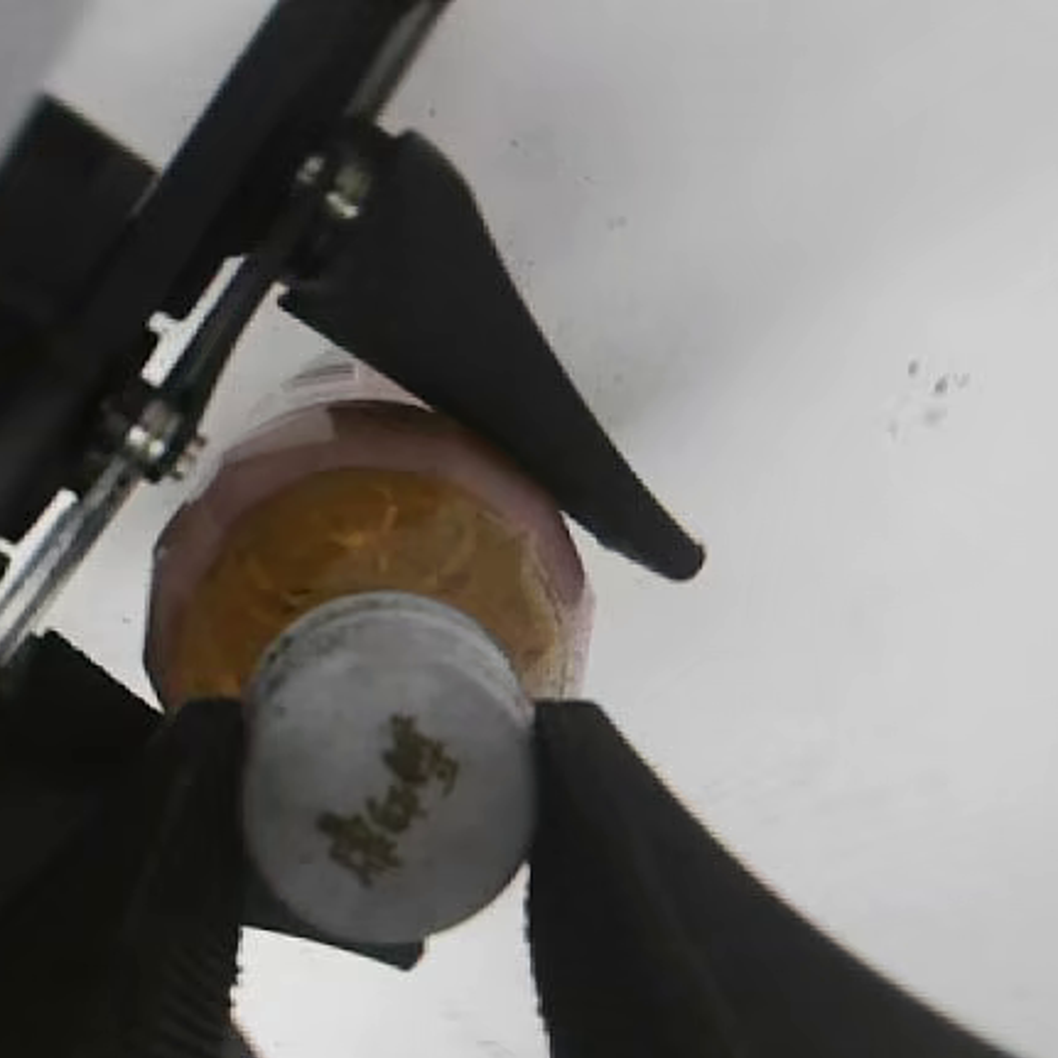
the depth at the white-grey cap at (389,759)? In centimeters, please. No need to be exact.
11 cm
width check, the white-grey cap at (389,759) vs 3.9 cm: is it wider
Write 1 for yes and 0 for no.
0
